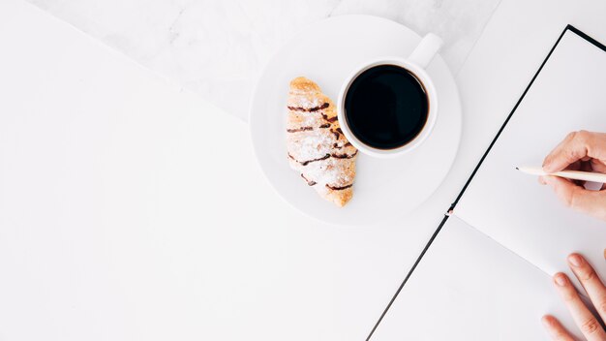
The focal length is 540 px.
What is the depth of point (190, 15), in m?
0.53
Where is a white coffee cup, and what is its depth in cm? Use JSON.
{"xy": [420, 75], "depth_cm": 44.2}
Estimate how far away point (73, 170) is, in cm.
55.6
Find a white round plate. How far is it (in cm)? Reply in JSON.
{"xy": [329, 74], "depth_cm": 49.1}
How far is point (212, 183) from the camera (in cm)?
54.5
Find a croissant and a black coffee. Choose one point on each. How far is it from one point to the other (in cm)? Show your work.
Croissant: pixel (318, 142), depth ≈ 47.8 cm
Black coffee: pixel (386, 107), depth ≈ 46.7 cm
Gap in the image plane ≈ 6.6 cm
Depth gap = 47.8 − 46.7 = 1.1 cm
Total distance = √(gap in the image plane² + depth gap²) = √(6.6² + 1.1²) = 6.7 cm
